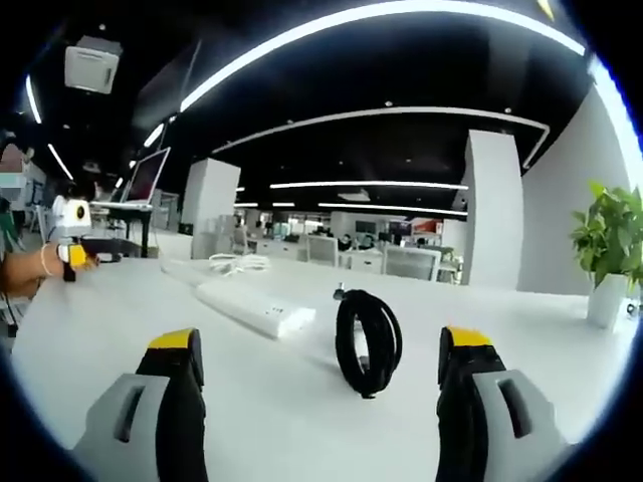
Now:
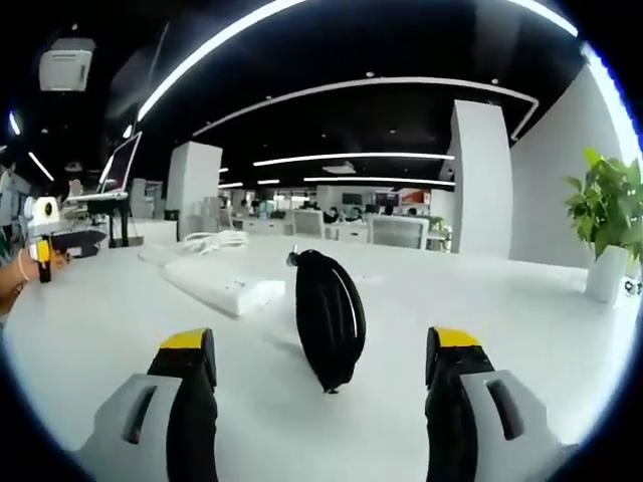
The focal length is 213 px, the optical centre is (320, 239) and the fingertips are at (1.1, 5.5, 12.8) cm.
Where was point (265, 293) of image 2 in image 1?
[299, 319]
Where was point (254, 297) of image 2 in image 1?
[290, 322]
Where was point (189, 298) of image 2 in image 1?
[224, 318]
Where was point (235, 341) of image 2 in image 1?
[273, 359]
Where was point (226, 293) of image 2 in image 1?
[265, 317]
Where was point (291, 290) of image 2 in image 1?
[328, 319]
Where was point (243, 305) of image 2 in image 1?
[282, 329]
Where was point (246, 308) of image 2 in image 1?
[284, 332]
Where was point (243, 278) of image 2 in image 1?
[280, 305]
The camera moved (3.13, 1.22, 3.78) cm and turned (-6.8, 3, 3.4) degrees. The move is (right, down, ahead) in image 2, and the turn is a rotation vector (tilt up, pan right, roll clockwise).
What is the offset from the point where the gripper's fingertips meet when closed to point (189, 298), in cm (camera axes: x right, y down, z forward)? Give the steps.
In image 1: (224, 318)
Lens distortion: too large to triangulate
Depth ≈ 25.0 cm
Right of the camera ≈ -18.5 cm
Down from the camera ≈ 8.3 cm
From the fingertips = (right, down, depth) - fingertips = (-18.5, 8.3, 25.0) - (1.1, 5.5, 12.8) = (-19.6, 2.8, 12.2) cm
Between the fingers? no
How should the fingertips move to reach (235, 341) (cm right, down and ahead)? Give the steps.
In image 1: (273, 359)
Lens distortion: too large to triangulate
Depth ≈ 17.9 cm
Right of the camera ≈ -8.3 cm
Down from the camera ≈ 10.0 cm
From the fingertips = (right, down, depth) - fingertips = (-8.3, 10.0, 17.9) - (1.1, 5.5, 12.8) = (-9.4, 4.5, 5.1) cm
Between the fingers? no
